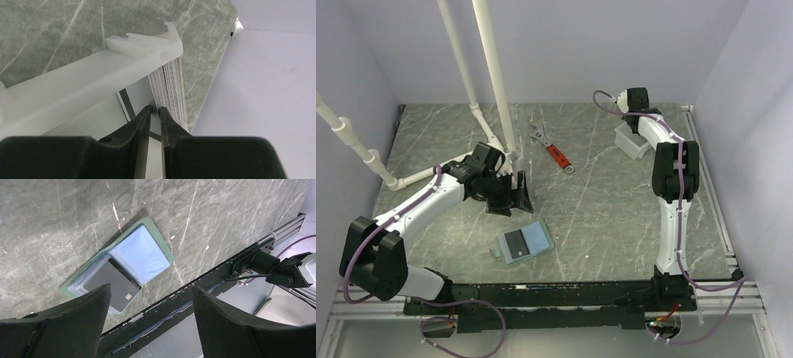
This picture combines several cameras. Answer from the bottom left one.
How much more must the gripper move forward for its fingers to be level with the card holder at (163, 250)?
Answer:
11.0 centimeters
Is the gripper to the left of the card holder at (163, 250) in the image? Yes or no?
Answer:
yes
